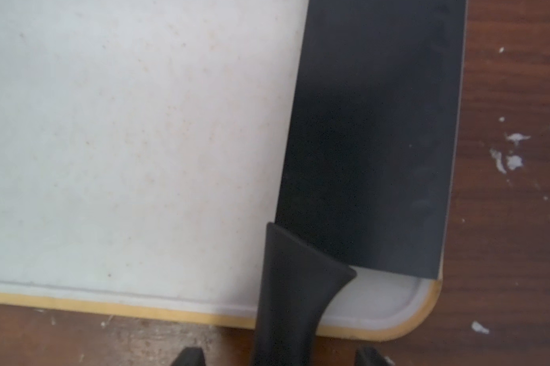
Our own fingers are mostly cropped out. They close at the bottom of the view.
In this image, how far are the gripper's fingertips from the cutting board at pixel (85, 94)? Answer: 12.9 cm
